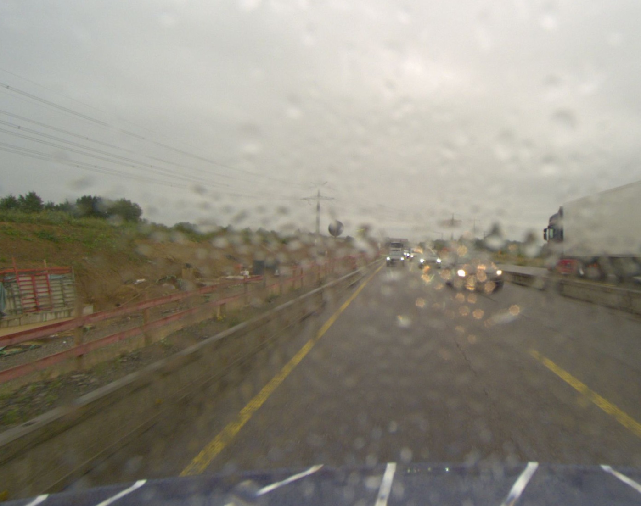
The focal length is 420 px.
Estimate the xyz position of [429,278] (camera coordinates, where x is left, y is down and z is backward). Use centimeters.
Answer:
(-616, 144, -2227)

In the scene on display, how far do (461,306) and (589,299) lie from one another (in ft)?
11.4

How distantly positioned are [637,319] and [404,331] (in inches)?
200

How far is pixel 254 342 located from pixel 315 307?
15.2 feet

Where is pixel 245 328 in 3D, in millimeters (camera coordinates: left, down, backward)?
(1144, 1266, -7355)

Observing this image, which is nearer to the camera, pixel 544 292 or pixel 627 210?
pixel 544 292

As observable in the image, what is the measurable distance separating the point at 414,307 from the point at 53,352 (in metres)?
17.2

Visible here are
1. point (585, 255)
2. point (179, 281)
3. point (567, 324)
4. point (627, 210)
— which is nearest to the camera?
point (567, 324)

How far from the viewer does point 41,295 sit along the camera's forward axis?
122ft

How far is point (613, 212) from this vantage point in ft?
51.2

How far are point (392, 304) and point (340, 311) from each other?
189 centimetres

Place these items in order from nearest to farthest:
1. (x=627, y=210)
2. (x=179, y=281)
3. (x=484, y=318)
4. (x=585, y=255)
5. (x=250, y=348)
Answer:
(x=250, y=348) < (x=484, y=318) < (x=627, y=210) < (x=585, y=255) < (x=179, y=281)

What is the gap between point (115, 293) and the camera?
4403cm

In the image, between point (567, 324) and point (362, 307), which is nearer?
point (567, 324)

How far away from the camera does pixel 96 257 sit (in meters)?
48.4

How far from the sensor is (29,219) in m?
48.6

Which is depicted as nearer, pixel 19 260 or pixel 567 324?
pixel 567 324

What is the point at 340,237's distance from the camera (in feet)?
66.4

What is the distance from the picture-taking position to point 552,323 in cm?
818

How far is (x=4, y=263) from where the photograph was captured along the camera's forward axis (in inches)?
1526

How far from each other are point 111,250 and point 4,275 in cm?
1491

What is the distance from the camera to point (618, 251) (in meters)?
15.3

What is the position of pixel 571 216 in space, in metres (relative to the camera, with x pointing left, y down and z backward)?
(-13.38, -1.94, -20.08)
